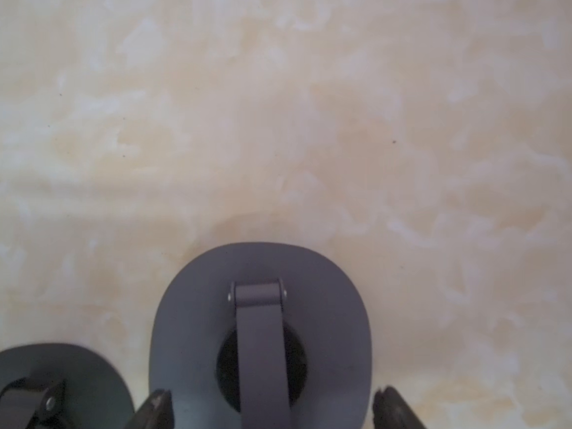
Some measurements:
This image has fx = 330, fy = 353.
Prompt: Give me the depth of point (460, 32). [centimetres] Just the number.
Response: 15.4

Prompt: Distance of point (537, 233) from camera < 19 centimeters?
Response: Yes

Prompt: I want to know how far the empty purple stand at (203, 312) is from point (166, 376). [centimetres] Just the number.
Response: 2.6

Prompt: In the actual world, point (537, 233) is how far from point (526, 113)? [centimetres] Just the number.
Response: 4.8

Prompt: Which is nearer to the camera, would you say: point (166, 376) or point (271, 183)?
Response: point (166, 376)

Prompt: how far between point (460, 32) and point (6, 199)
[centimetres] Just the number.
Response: 21.7

